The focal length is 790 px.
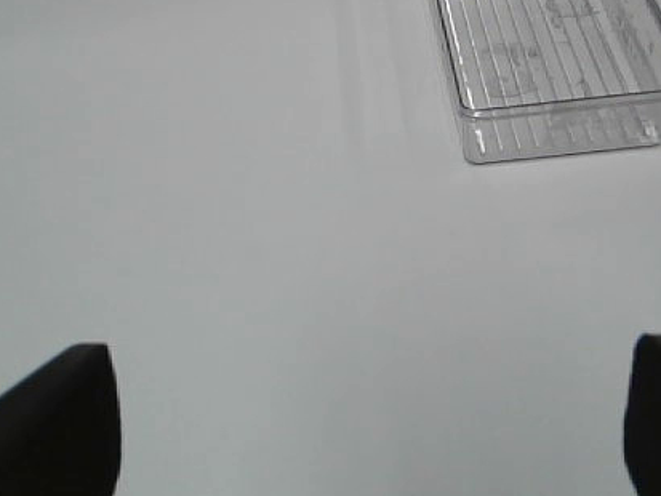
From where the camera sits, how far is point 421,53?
1.744ft

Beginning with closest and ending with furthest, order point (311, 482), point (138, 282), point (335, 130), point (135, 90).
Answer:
point (311, 482) < point (138, 282) < point (335, 130) < point (135, 90)

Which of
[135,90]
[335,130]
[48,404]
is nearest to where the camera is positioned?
[48,404]

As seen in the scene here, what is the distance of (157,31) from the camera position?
1.866 ft

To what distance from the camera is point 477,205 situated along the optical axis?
45.0cm

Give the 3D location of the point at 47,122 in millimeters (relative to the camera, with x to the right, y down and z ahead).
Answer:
(-184, -82, 522)

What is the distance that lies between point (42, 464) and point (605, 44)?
0.505 metres

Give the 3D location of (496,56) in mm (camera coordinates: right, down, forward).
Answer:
(113, -130, 524)

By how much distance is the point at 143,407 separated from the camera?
1.297ft

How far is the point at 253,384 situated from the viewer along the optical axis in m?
0.396

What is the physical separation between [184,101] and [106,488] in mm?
429

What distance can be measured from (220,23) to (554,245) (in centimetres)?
29.6

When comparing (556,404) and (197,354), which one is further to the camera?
(197,354)

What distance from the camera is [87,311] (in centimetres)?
43.2

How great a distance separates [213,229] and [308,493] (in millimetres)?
162

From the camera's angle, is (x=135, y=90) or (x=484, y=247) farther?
(x=135, y=90)

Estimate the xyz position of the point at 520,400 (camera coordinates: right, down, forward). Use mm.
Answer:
(90, 72, 377)

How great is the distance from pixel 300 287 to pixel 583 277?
0.150m

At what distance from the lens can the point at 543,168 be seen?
463mm

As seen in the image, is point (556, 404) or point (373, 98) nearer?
point (556, 404)

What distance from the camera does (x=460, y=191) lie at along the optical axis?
45.7 centimetres

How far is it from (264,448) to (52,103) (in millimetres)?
289

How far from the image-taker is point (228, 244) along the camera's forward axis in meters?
0.449
